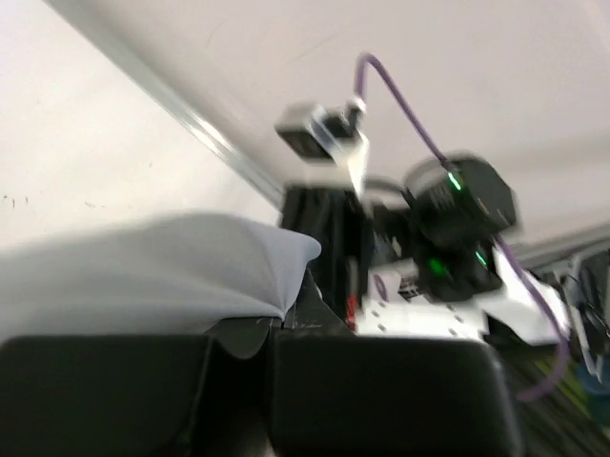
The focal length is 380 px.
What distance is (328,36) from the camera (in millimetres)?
568

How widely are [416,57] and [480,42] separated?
3.37 inches

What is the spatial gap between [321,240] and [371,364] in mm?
224

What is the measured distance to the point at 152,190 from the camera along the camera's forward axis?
0.595 metres

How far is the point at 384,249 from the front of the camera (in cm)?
30.2

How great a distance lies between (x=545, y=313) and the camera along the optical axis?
0.440 metres

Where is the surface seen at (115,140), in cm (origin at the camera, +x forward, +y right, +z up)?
(58.3, -29.7, 14.4)

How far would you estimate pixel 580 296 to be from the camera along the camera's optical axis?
0.681 m

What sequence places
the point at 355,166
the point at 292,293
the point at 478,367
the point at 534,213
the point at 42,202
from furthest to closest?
the point at 534,213 → the point at 42,202 → the point at 355,166 → the point at 292,293 → the point at 478,367

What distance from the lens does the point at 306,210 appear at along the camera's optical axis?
0.266 metres

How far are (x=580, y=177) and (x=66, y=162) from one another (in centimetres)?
78.3

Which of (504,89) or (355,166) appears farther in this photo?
(504,89)

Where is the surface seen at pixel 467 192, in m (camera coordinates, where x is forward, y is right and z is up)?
(0.257, 0.112, 0.027)

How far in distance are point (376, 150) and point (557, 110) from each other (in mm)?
278

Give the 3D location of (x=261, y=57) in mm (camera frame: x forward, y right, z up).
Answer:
(630, -73, 295)

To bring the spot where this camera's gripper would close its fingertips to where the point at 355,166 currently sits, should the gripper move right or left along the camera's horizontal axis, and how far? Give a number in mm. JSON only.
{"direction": "right", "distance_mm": 43}

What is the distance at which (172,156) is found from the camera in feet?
2.096

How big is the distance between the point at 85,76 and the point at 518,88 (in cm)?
65.7

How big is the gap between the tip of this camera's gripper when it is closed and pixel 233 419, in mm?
94

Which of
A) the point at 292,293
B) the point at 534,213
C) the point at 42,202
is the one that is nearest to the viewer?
the point at 292,293

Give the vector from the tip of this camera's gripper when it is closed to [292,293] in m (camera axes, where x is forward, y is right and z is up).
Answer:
(-0.040, 0.002, -0.001)

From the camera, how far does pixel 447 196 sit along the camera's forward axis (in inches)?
10.60

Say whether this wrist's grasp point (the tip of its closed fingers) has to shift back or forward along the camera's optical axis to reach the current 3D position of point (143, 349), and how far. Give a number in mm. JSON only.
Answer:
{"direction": "back", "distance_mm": 116}

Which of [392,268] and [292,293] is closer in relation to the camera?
[292,293]

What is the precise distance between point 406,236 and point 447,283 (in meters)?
0.061

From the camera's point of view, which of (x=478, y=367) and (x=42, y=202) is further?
(x=42, y=202)

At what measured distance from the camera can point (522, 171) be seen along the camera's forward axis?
618 millimetres
